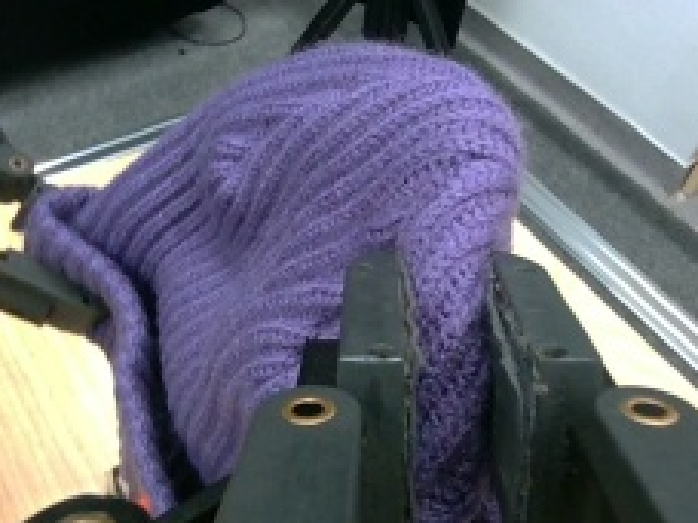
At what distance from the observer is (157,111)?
1.52 meters

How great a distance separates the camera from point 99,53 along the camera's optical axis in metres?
1.62

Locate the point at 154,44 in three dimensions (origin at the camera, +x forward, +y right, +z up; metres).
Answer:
(1.680, -0.481, 0.541)

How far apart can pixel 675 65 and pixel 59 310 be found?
4.593 ft

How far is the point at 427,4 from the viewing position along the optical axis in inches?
56.98

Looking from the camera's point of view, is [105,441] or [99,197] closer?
[99,197]

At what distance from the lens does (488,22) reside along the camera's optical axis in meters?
1.70

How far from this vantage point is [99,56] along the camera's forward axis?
162.6 centimetres

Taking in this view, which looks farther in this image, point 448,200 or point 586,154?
point 586,154

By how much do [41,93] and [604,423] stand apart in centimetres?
167.5

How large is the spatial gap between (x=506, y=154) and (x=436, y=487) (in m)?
0.06

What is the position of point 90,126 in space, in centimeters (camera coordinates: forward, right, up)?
(147.2, -55.9, 29.2)

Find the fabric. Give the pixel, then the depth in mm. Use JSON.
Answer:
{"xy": [304, 188], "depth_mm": 143}

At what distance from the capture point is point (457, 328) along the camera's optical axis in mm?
94

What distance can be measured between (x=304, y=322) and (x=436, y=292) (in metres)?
0.04

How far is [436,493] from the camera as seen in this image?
9.0 centimetres

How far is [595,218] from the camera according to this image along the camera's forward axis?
137.1 cm

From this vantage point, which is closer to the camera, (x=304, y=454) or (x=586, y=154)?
(x=304, y=454)
